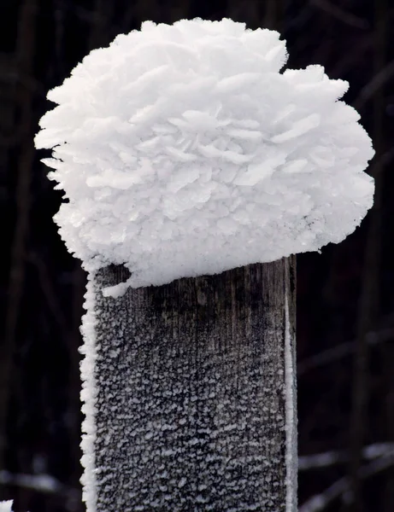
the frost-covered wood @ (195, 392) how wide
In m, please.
0.091 metres
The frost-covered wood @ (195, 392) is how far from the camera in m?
0.444 metres
